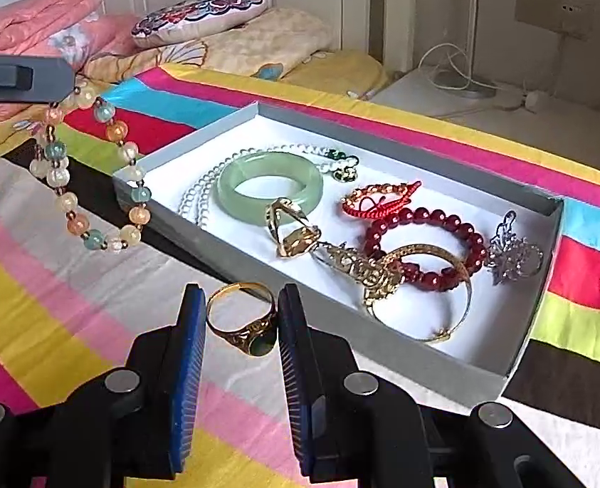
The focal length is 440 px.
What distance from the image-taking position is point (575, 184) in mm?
347

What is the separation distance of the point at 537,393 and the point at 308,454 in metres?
0.18

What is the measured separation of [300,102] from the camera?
1.576ft

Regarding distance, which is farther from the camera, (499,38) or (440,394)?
(499,38)

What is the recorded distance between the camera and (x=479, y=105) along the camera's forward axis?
826mm

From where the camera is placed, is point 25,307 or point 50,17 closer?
point 25,307

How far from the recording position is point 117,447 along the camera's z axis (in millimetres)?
64

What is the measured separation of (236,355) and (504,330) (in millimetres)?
150

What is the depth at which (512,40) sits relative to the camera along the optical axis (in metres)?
0.89

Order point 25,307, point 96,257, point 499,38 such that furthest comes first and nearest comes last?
point 499,38
point 96,257
point 25,307

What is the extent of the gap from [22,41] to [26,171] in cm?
82.4

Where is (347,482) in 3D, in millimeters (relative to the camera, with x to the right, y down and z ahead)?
(24, 104, 171)

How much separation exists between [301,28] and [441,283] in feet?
3.23

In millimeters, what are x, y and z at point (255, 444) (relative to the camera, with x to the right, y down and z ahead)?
(-18, 92, 185)

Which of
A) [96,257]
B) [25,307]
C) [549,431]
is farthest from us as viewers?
[96,257]

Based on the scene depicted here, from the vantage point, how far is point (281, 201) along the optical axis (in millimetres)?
272

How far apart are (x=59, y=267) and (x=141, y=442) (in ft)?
0.81

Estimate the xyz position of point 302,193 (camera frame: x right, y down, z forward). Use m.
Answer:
(0.002, -0.035, 0.302)

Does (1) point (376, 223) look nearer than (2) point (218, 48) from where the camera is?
Yes

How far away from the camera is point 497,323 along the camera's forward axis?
234 mm

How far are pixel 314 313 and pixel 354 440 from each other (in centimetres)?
15.5

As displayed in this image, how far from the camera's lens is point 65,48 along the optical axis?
1.00 metres

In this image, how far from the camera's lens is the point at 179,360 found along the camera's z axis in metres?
0.09
